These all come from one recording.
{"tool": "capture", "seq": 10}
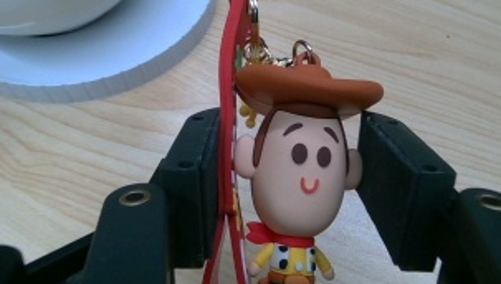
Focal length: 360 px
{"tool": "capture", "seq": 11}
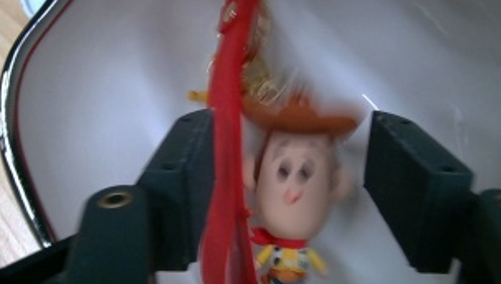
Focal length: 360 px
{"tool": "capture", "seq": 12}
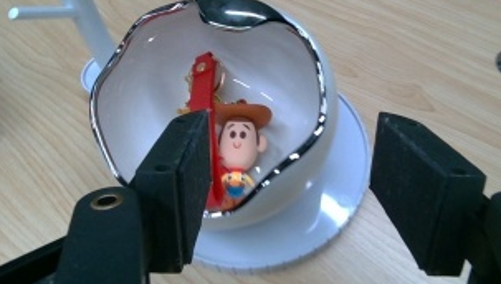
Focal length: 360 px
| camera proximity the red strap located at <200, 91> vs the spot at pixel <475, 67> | red strap located at <200, 91> |
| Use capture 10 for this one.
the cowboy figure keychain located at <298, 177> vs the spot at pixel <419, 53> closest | cowboy figure keychain located at <298, 177> |
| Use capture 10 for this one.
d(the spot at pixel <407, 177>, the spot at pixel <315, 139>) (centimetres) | 2 |
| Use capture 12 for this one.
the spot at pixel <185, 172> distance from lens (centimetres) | 8 |
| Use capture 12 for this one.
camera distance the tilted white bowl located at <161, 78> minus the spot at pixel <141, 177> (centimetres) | 17 |
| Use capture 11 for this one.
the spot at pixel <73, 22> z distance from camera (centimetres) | 9 |
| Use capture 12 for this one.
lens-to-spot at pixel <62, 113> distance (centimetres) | 31 |
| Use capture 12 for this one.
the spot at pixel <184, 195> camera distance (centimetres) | 8 |
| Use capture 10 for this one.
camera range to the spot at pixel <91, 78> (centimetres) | 19 |
